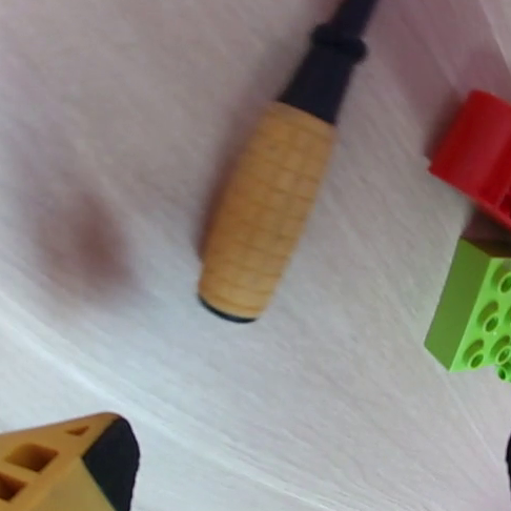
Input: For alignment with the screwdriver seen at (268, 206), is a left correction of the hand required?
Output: yes
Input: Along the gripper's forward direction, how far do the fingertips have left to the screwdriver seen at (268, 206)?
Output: approximately 3.6 cm
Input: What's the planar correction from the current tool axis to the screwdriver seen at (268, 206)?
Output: left: 1.4 cm, up: 4.2 cm
